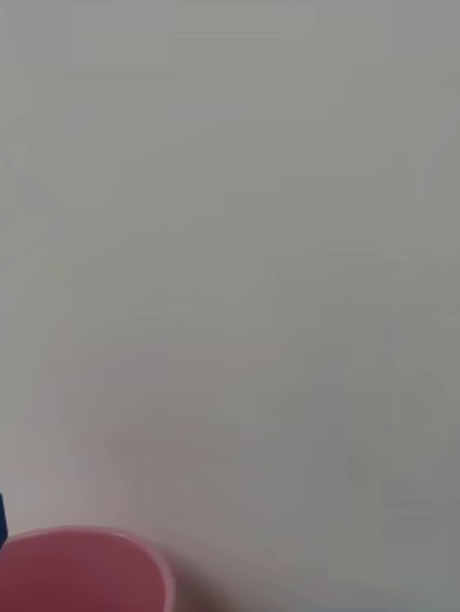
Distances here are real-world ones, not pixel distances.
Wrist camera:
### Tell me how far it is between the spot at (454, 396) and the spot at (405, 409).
Roughly 21 mm.

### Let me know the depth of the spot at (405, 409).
259 mm or so.

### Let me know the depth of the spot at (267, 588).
Roughly 321 mm.

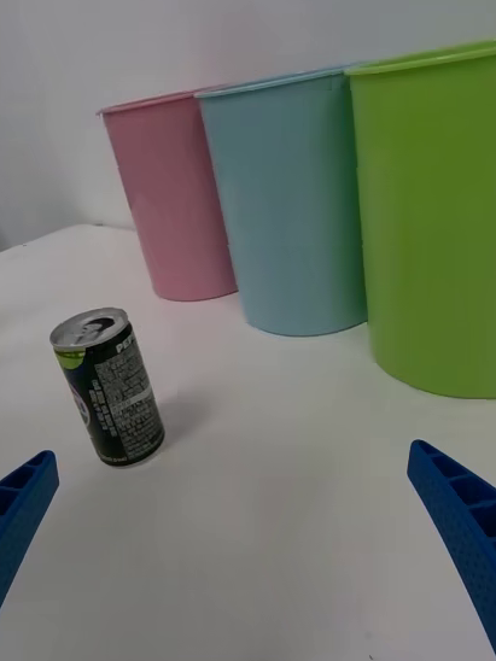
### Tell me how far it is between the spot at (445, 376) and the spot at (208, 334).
Roughly 237 mm.

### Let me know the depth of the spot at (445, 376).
342 mm or so.

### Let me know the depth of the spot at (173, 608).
Roughly 242 mm.

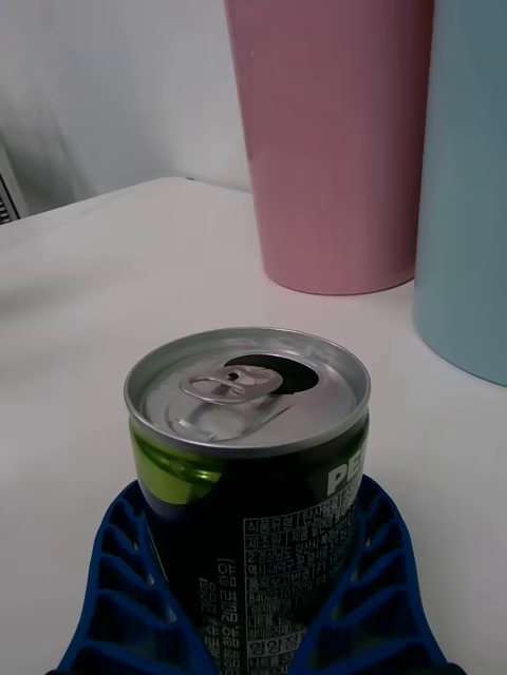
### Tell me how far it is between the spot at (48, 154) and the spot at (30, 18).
Roughly 500 mm.

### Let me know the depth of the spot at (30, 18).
1028 mm or so.

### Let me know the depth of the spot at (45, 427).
Roughly 252 mm.

